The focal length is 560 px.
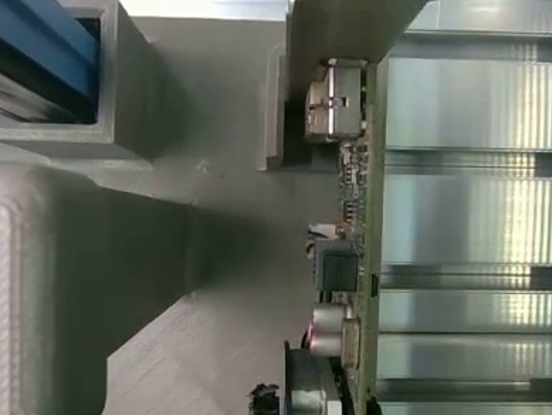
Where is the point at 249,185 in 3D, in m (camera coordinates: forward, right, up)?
(0.188, -0.009, 0.007)

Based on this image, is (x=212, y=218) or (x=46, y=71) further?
(x=212, y=218)

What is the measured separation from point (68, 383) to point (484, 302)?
6.66 inches

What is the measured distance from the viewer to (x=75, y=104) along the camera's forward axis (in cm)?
14.2

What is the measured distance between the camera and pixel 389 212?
7.61 inches

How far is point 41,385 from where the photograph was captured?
4.8 cm

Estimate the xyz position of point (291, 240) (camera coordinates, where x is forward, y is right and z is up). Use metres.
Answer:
(0.188, 0.005, -0.011)

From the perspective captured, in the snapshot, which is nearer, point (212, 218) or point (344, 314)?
point (344, 314)

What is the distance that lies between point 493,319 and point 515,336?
10 millimetres

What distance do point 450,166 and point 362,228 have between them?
0.087 meters

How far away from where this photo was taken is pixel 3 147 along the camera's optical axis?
0.185 m

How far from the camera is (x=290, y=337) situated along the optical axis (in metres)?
0.187

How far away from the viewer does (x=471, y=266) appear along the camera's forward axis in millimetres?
193

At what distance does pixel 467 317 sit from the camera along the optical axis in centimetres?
19.2

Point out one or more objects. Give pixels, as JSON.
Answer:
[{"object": "gpu", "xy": [361, 181]}]

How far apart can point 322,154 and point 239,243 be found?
0.134 feet

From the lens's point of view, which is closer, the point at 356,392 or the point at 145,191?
the point at 356,392

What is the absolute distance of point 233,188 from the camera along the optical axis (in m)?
0.188
